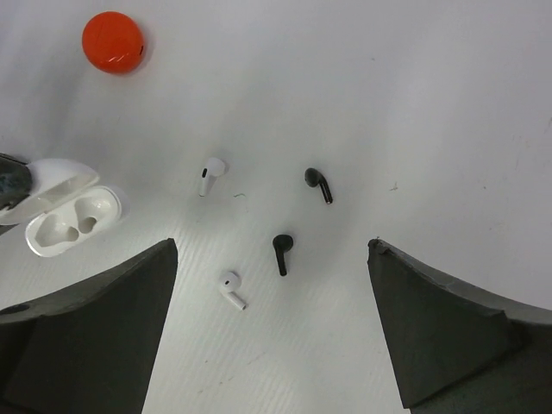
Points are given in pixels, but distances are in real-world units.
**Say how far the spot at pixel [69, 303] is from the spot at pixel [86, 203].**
91mm

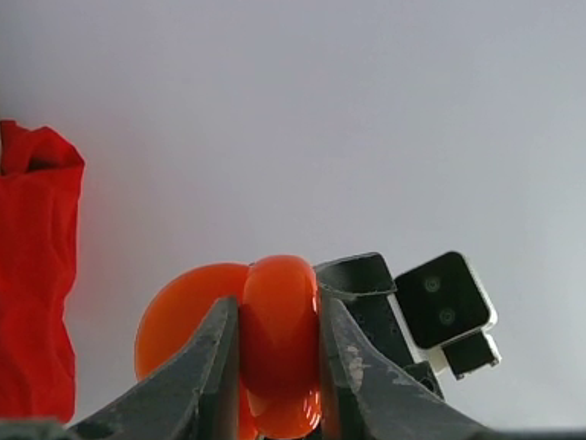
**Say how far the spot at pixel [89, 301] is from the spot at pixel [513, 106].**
609mm

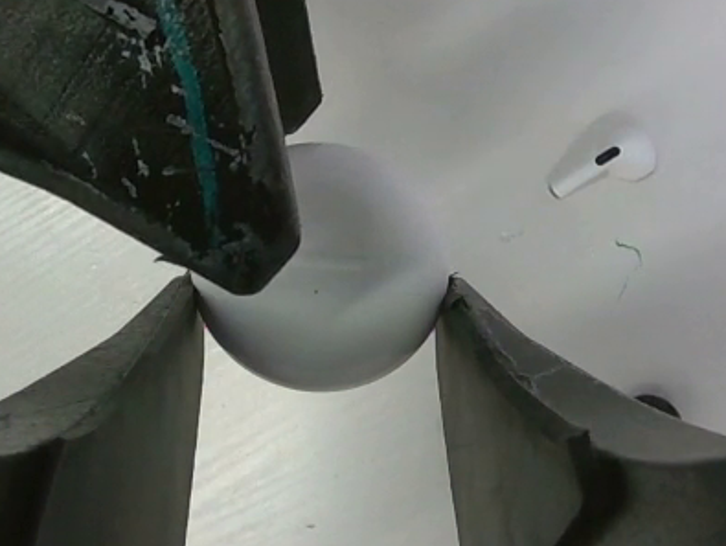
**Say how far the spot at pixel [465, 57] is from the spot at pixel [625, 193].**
67mm

